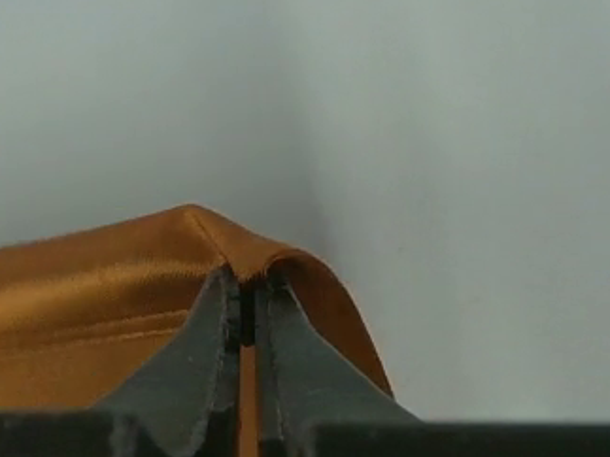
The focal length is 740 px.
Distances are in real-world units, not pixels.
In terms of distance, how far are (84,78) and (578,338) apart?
349 millimetres

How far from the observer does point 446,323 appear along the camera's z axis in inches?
16.16

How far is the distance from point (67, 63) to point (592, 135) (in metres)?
0.34

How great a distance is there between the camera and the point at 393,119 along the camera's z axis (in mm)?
440

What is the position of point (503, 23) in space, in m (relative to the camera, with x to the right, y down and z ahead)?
(0.117, -0.122, 0.438)

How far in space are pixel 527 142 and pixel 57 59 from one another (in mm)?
316

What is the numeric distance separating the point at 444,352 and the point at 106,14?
1.040ft

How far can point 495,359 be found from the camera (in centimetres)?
40.1

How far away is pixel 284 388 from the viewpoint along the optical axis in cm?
8.7

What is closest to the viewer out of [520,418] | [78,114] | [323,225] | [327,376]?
[327,376]

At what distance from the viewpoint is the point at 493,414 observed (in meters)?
0.40

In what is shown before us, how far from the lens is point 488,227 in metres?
0.42

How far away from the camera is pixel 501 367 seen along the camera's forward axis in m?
0.40

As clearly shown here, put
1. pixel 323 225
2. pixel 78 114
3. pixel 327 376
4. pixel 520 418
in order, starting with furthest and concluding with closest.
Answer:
1. pixel 78 114
2. pixel 323 225
3. pixel 520 418
4. pixel 327 376

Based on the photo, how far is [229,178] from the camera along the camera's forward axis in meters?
0.45

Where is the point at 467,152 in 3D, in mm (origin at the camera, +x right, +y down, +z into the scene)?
(92, -45, 427)

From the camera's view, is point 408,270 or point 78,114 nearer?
point 408,270

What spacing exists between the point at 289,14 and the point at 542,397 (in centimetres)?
27.3

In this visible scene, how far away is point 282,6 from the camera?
0.47 meters

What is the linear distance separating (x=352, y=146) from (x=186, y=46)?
0.439 feet

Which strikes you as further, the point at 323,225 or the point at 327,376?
the point at 323,225

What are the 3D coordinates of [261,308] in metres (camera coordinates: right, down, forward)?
(-0.007, 0.013, 0.119)

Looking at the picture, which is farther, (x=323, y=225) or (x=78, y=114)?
(x=78, y=114)
